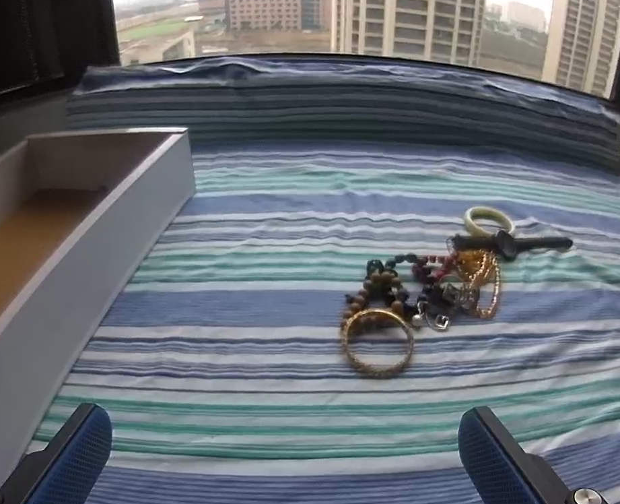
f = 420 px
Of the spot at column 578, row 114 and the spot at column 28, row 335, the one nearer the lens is the spot at column 28, row 335.
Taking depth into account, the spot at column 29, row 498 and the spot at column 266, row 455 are 0.23 m apart.
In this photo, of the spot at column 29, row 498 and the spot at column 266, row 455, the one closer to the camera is the spot at column 29, row 498.
